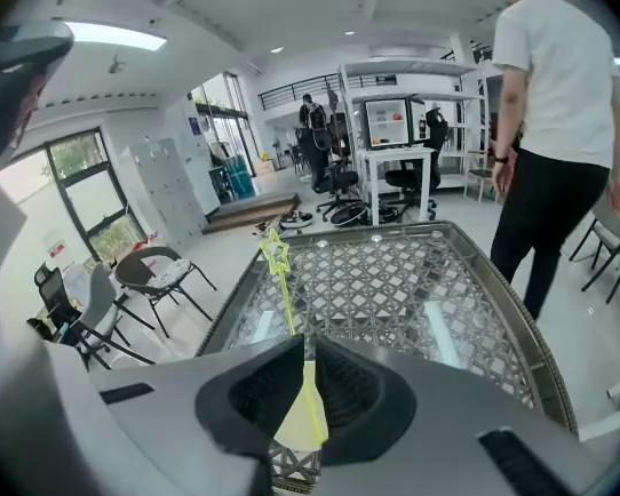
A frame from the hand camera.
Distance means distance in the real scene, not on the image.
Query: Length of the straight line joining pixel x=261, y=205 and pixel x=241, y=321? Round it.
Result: Approximately 2.7 m
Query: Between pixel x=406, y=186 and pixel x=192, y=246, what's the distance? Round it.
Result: Approximately 3.1 m
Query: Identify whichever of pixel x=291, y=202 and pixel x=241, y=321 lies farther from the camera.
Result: Pixel x=291, y=202
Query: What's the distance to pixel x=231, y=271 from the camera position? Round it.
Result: Approximately 1.7 m
